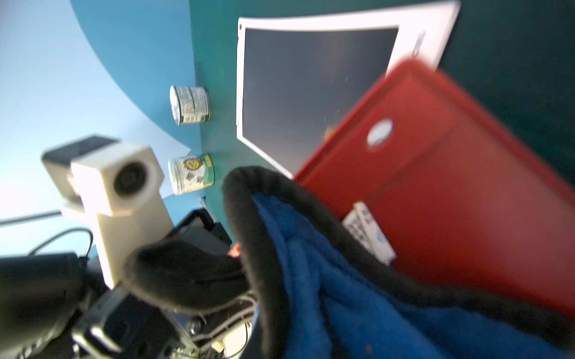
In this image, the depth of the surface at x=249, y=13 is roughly 0.254 meters.
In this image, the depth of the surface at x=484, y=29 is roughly 0.096 meters.
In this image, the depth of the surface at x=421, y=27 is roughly 0.115 meters.
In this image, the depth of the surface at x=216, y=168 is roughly 0.461 meters.
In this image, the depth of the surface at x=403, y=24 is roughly 0.122 meters.
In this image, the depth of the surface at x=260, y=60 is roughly 0.249 meters.
